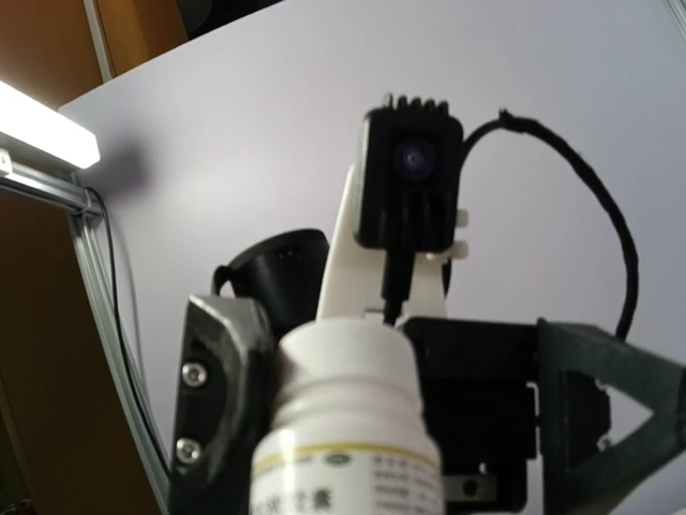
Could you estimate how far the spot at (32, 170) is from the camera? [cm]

71.1 cm

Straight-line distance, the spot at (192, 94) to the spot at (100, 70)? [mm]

978 mm

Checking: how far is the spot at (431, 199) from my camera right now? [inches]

7.3 in

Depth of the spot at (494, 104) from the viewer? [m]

0.798 m

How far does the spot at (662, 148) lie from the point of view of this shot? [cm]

75.5 cm

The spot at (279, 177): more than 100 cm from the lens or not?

no

